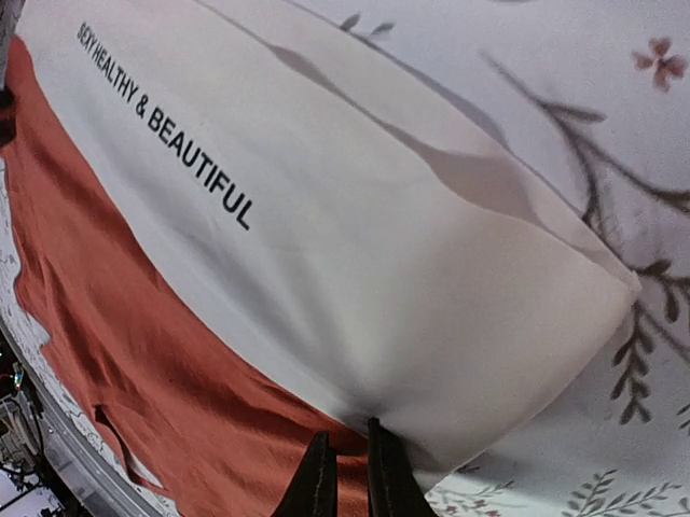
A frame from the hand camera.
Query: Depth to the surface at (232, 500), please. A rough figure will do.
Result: 15cm.
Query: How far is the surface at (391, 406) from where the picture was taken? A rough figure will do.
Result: 9cm.
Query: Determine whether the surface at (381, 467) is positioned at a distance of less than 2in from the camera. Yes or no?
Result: No.
